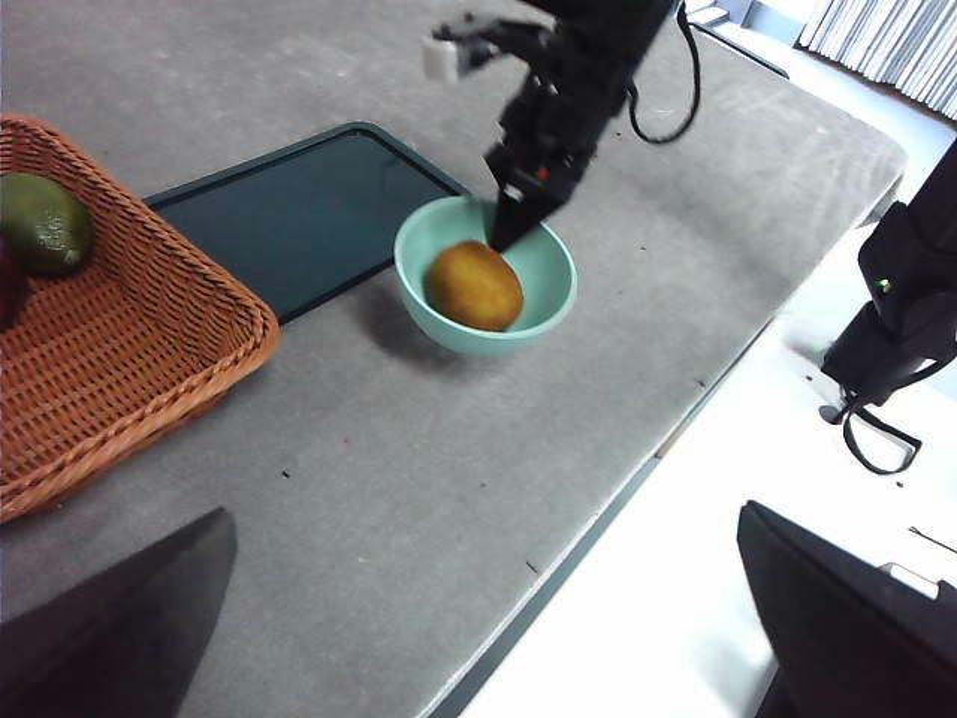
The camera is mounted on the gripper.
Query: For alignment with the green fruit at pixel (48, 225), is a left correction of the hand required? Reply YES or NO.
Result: YES
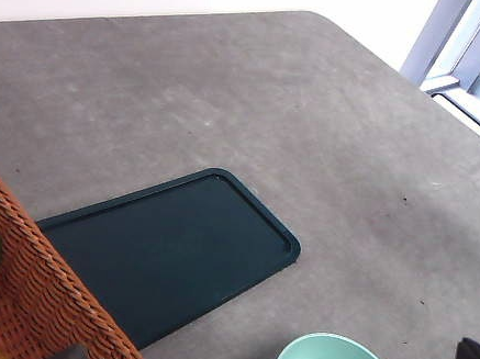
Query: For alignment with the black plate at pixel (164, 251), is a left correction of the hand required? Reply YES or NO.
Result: YES
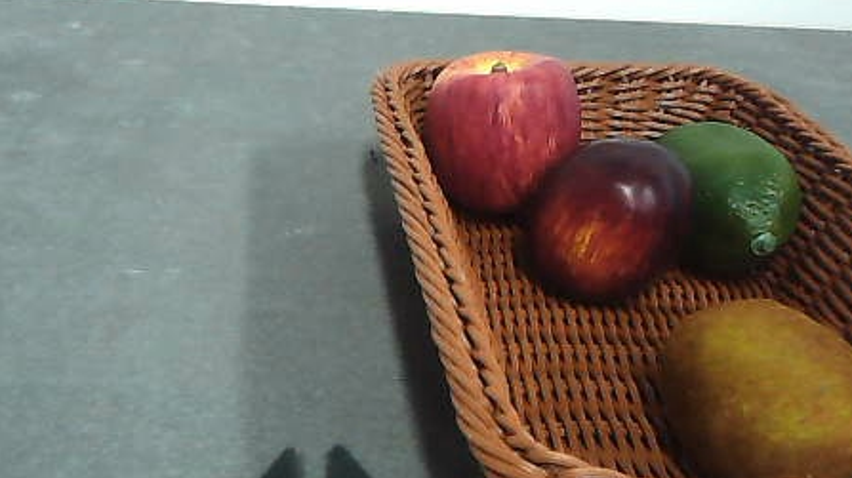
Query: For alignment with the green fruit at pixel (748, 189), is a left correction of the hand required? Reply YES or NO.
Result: NO
